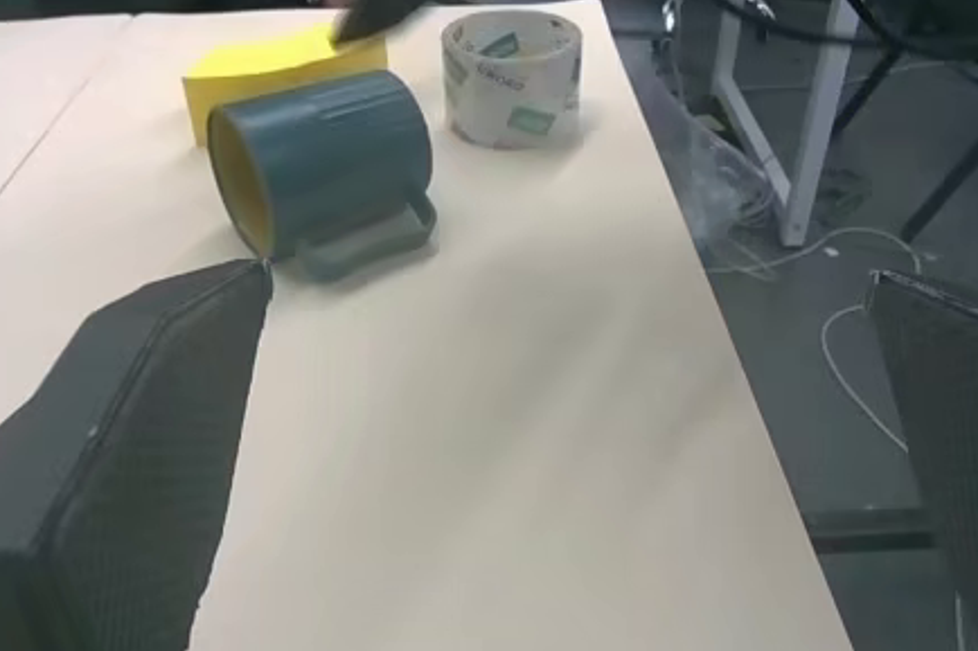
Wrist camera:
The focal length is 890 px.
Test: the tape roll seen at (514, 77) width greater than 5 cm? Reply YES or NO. YES.
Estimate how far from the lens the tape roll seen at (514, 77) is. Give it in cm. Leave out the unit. 55.2
